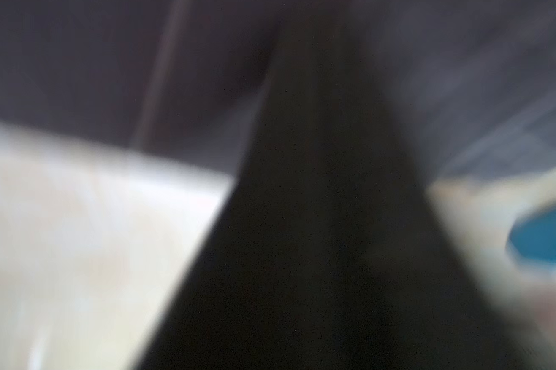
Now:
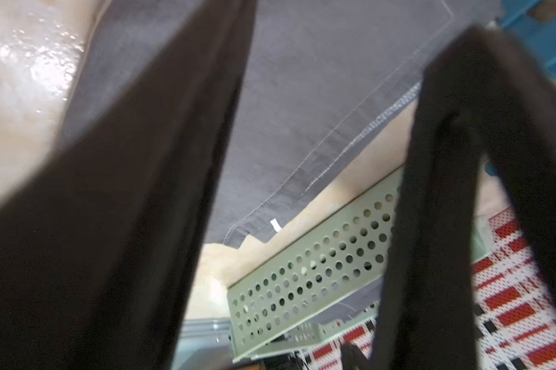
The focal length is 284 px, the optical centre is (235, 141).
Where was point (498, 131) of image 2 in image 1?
moved
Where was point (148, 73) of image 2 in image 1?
moved
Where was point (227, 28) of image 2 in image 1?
moved
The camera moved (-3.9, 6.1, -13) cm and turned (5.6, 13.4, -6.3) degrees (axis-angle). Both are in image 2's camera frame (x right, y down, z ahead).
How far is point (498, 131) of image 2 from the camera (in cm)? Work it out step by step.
Same point in image 1: it moved, so can't triangulate
Depth by eye ≈ 6.1 cm
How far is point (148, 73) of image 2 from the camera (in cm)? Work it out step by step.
Same point in image 1: it moved, so can't triangulate
Depth by eye ≈ 6.6 cm
